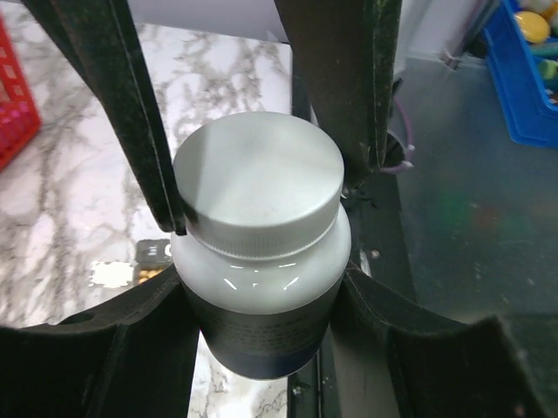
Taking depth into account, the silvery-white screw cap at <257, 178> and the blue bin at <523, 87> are 71 centimeters apart.
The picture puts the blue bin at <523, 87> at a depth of 60 centimeters.
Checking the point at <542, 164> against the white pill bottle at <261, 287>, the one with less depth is the white pill bottle at <261, 287>.
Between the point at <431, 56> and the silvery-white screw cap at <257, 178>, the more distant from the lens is the point at <431, 56>.
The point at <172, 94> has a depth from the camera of 54 centimeters.
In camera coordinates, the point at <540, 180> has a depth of 56 centimeters.
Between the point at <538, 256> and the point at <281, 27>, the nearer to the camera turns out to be the point at <538, 256>.
